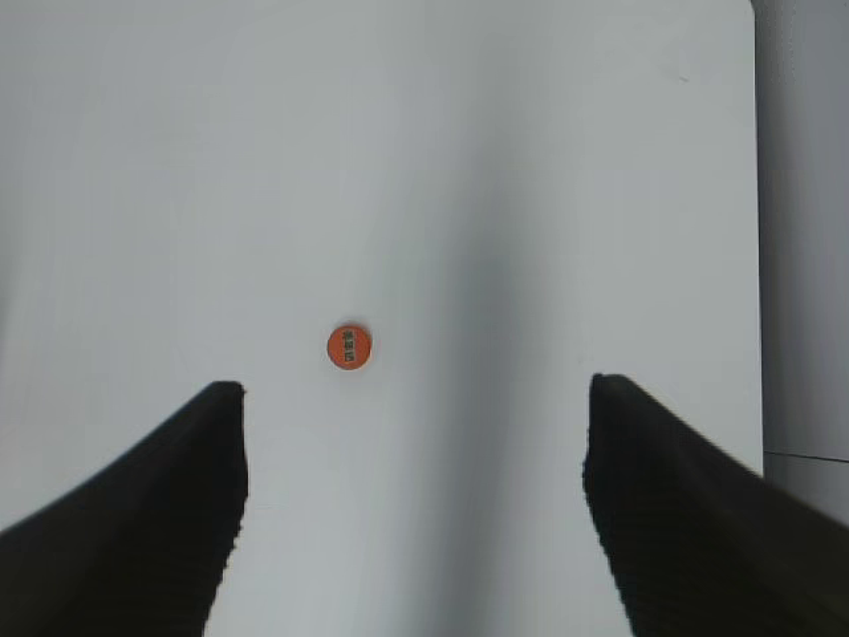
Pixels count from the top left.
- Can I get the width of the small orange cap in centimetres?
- Roughly 2.8 cm.
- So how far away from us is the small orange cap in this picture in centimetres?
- Roughly 42.8 cm.
